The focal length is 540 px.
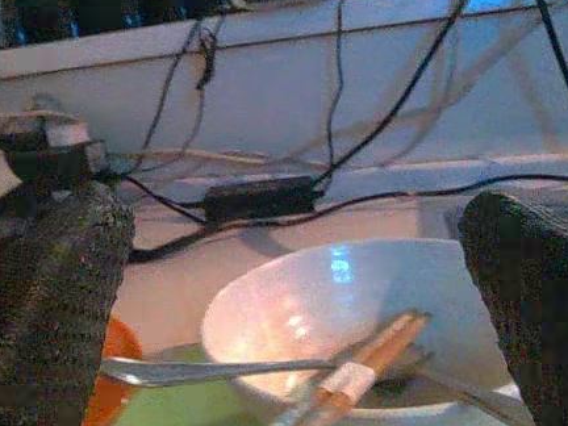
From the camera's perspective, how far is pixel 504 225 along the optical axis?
0.09 meters

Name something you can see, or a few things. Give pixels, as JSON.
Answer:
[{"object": "metal spoon", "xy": [182, 366]}]

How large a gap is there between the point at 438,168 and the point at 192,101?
30.4 cm

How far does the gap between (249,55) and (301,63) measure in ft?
0.21

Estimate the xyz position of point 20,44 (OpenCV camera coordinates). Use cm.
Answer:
(-37.1, -23.7, 71.1)

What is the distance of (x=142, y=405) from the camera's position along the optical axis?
0.945ft

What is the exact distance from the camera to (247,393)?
0.21 m

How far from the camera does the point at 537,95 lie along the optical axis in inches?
22.67

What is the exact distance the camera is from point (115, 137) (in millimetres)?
692

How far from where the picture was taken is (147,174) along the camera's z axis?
0.69 meters

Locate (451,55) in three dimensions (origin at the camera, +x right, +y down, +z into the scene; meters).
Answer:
(0.180, -0.170, 0.575)

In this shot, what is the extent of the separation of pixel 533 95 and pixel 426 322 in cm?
38.8

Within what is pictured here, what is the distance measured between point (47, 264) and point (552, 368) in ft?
0.23

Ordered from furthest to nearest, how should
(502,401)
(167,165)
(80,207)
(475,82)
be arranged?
(167,165)
(475,82)
(502,401)
(80,207)

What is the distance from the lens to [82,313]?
78mm

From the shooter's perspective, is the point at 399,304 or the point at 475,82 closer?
the point at 399,304

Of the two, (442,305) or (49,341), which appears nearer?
(49,341)

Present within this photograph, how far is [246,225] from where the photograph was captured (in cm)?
59.4
